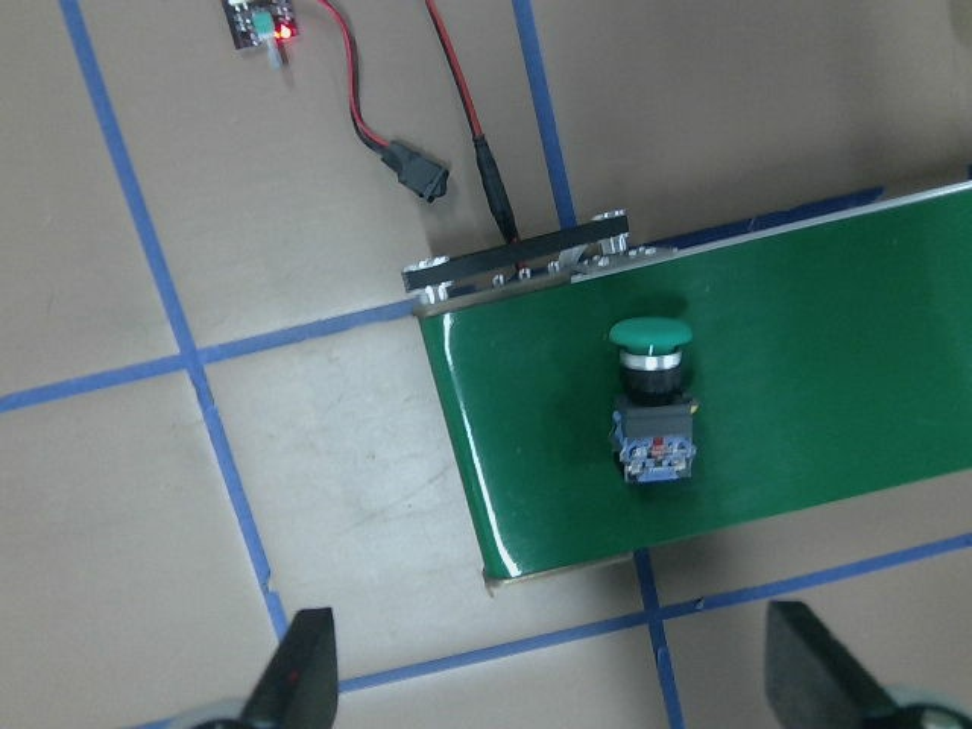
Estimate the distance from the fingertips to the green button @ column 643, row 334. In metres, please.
Around 0.207 m

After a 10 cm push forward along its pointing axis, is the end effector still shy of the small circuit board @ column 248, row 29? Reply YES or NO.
YES

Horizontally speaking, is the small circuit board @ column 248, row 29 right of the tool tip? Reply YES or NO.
NO

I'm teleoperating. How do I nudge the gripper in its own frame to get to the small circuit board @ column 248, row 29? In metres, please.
Left: 0.145 m; up: 0.214 m; forward: 0.244 m

